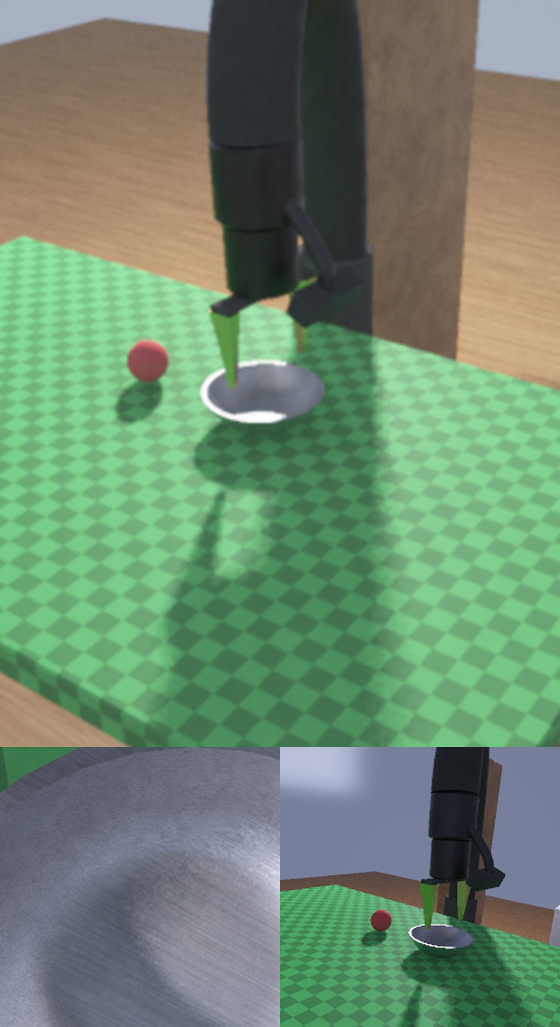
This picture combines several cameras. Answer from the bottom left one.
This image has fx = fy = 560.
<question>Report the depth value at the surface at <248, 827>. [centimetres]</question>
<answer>11.2 centimetres, roughly.</answer>
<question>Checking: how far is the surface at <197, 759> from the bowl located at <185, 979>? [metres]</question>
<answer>Best guess: 0.055 metres.</answer>
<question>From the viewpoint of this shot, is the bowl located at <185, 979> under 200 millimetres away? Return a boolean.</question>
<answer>true</answer>
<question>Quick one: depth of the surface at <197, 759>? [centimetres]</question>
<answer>About 9.3 centimetres from the camera.</answer>
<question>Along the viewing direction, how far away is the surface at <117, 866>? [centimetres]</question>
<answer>The surface at <117, 866> sits about 12.0 centimetres away.</answer>
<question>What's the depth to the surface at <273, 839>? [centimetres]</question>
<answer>Close to 11.3 centimetres.</answer>
